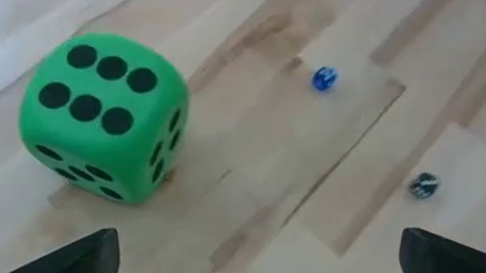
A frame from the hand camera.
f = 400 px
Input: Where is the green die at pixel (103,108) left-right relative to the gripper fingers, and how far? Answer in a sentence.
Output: My estimate is 7.6 cm left.
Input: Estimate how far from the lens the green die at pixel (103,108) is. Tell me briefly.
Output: 21.4 cm, roughly.
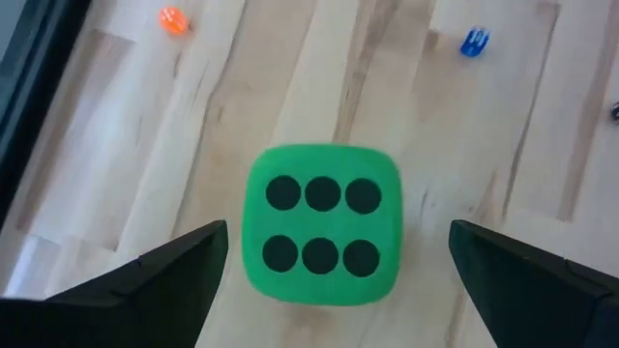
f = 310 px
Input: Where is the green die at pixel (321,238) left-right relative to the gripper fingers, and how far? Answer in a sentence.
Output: My estimate is 0.6 cm left.
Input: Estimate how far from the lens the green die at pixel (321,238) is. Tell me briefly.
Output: 14.7 cm, roughly.
